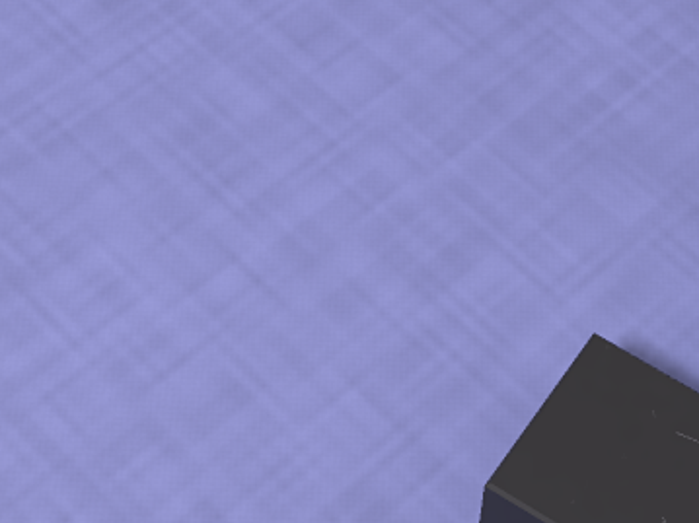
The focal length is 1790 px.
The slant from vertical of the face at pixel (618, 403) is 90°.
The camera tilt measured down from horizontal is 58°.
